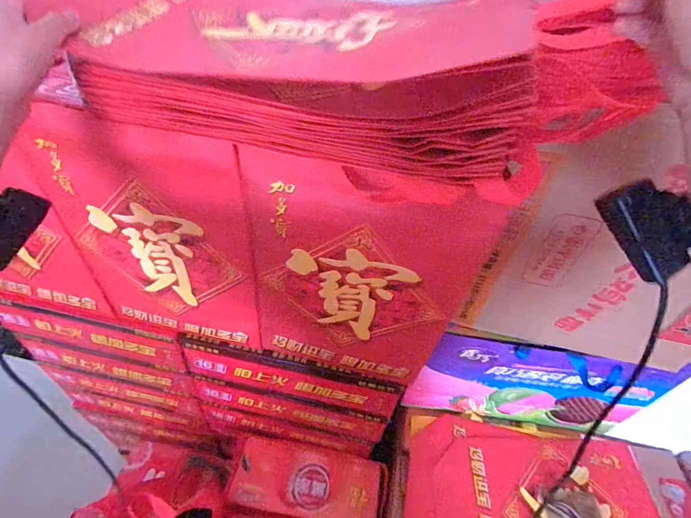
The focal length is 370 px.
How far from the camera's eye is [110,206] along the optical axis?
0.475 meters

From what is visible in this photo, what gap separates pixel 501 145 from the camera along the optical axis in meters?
0.318

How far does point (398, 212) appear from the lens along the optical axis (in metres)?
0.390

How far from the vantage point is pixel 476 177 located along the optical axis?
13.39 inches

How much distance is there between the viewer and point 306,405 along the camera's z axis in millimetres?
764

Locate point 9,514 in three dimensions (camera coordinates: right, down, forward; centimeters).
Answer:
(-124.3, 94.7, 138.0)

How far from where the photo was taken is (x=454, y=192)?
1.168 ft

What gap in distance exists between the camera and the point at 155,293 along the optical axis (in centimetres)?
59.5

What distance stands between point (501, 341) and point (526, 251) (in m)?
0.208

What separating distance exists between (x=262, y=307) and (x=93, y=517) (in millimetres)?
543

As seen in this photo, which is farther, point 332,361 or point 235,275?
point 332,361

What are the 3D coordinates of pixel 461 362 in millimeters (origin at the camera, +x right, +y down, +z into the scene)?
(219, 195, 703)

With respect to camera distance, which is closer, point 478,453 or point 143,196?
point 143,196

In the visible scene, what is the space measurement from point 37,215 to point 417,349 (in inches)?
19.06

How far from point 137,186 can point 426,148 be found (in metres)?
0.342

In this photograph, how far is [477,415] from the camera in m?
0.839

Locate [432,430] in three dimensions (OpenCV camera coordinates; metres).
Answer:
(0.193, 0.382, 0.828)

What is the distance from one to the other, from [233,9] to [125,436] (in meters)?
1.153

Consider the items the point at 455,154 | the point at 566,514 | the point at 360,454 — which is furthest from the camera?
the point at 360,454

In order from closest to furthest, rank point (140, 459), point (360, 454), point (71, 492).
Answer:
point (360, 454) < point (140, 459) < point (71, 492)

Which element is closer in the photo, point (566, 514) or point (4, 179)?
point (4, 179)

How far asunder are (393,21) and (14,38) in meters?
0.318

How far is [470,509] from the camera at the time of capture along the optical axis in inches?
29.49
